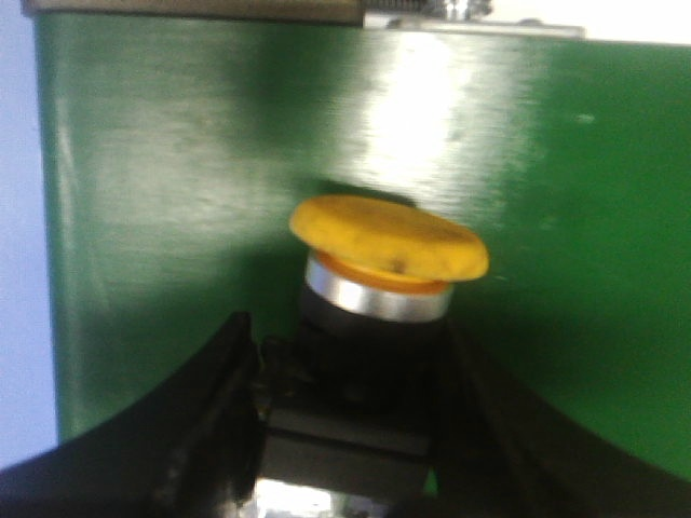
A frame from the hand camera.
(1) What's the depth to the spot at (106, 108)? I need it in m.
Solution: roughly 0.130 m
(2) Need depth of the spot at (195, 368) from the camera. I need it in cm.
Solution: roughly 9.4 cm
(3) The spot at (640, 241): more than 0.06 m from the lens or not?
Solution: yes
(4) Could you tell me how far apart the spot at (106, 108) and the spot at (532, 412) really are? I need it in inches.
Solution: roughly 4.5 in
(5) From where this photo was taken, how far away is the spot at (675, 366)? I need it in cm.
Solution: roughly 14.7 cm
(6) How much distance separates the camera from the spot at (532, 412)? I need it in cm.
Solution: roughly 8.4 cm
